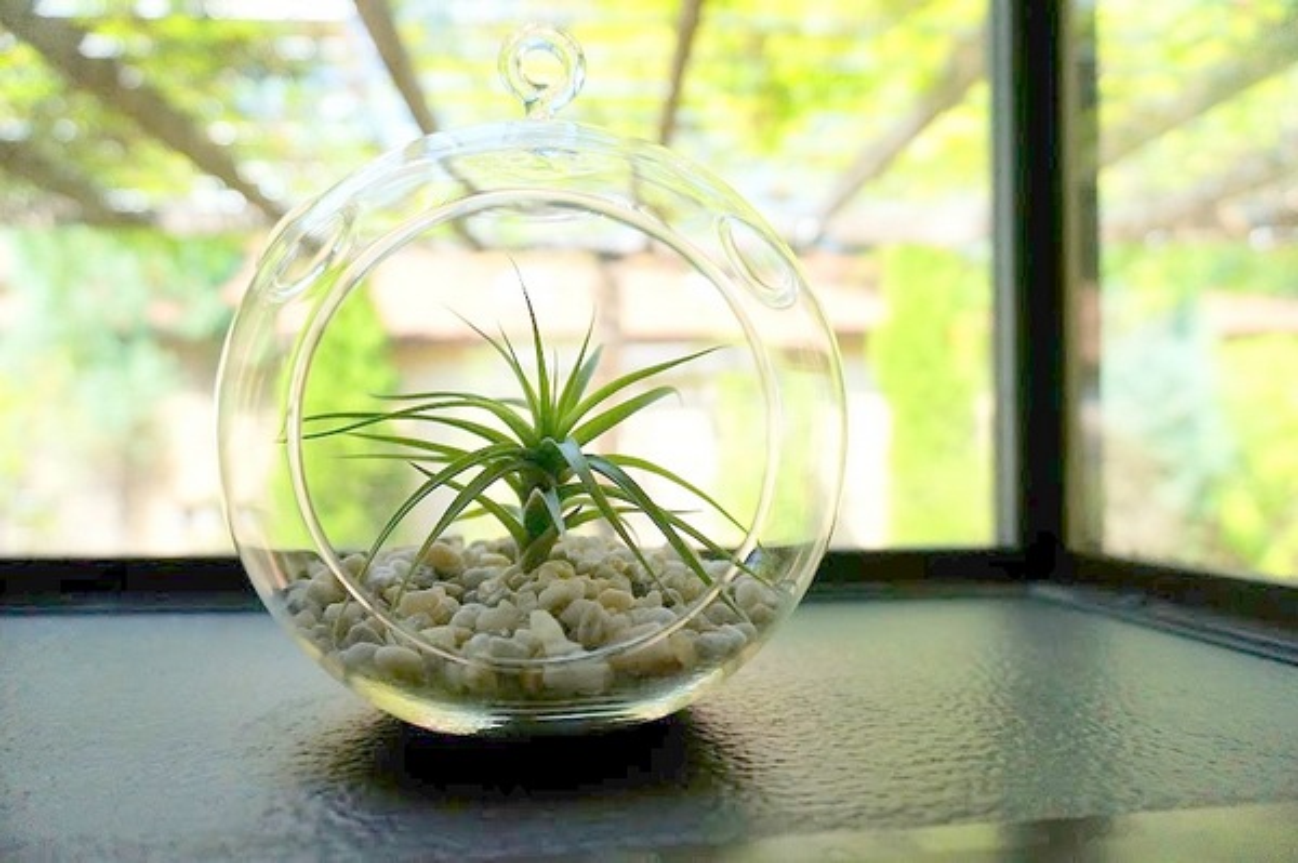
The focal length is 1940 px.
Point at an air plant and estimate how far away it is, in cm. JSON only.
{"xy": [533, 453], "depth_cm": 30.3}
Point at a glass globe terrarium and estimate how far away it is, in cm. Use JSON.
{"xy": [531, 425], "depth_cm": 30.7}
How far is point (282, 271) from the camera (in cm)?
31.9
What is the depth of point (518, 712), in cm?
28.6
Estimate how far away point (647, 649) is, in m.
0.29
